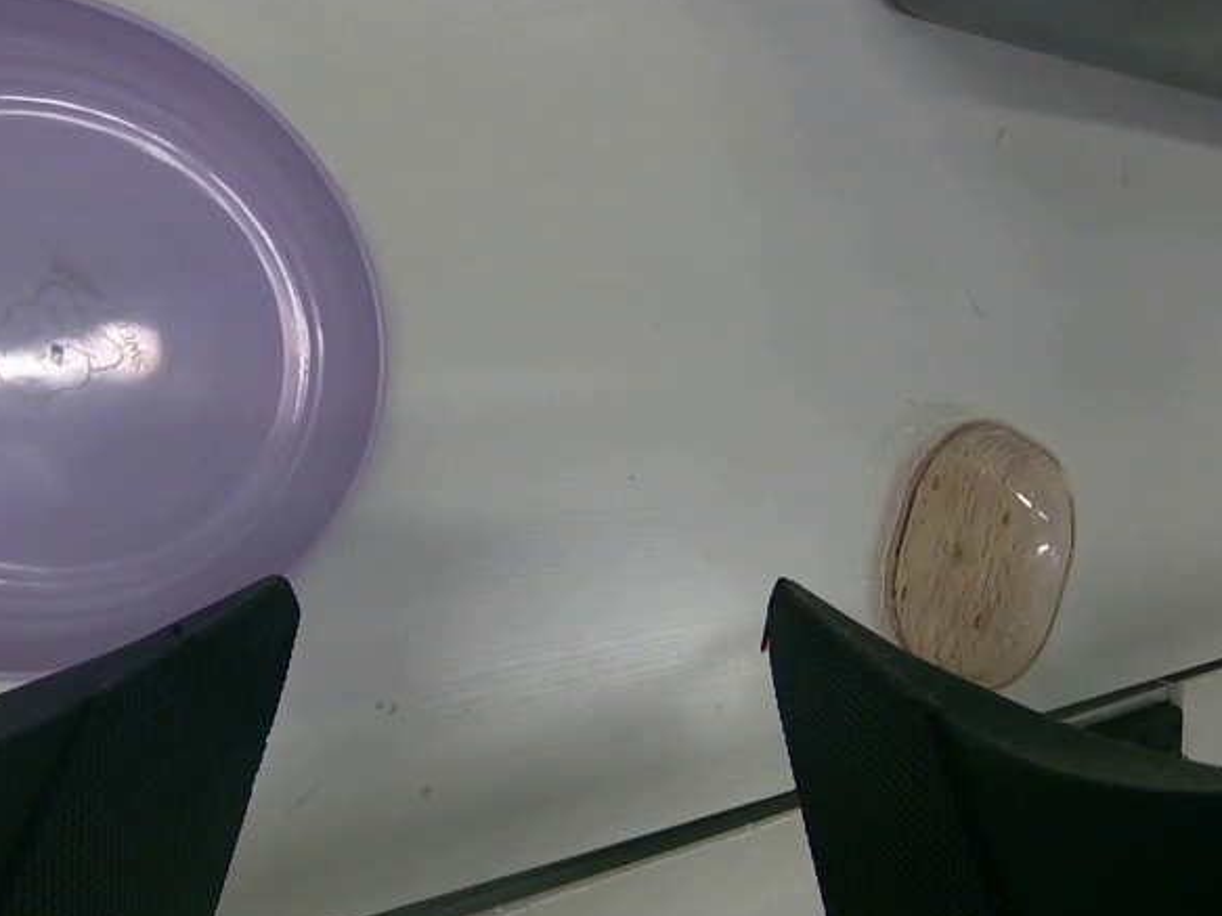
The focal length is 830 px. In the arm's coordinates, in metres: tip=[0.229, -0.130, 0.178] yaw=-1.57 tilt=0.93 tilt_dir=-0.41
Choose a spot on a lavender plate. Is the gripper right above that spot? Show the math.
Lavender plate: pixel (78, 344)
Spot straight below the gripper: (340, 525)
Error right in the picture ≈ -0.077 m
Error up in the picture ≈ 0.059 m
Picture right, in the arm's axes = (cos(yaw), sin(yaw)) = (cos(-1.57), sin(-1.57)) = (0.001, -1.000)
Picture up, in the arm's axes = (-sin(yaw), cos(yaw)) = (1.000, 0.001)
Move = error right * picture right + error up * picture up = -0.077 * (0.001, -1.000) + 0.059 * (1.000, 0.001) = (0.059, 0.077) m
New position = tip + move = (0.229, -0.130) + (0.059, 0.077) = (0.288, -0.053) m
Distance to move = sqrt(0.059^2 + 0.077^2) = 0.097 m
Lined up (within 0.02 m)? 0.097 >= 0.02, so no
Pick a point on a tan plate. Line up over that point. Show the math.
Tan plate: pixel (979, 550)
Spot straight below the gripper: (340, 525)
Error right in the picture ≈ 0.363 m
Error up in the picture ≈ -0.028 m
Picture right, in the arm's axes = (cos(yaw), sin(yaw)) = (cos(-1.57), sin(-1.57)) = (0.001, -1.000)
Picture up, in the arm's axes = (-sin(yaw), cos(yaw)) = (1.000, 0.001)
Move = error right * picture right + error up * picture up = 0.363 * (0.001, -1.000) + (-0.028) * (1.000, 0.001) = (-0.028, -0.363) m
New position = tip + move = (0.229, -0.130) + (-0.028, -0.363) = (0.201, -0.493) m
Distance to move = sqrt((-0.028)^2 + (-0.363)^2) = 0.364 m
Lined up before the move (within 0.02 m)? 0.364 >= 0.02, so no
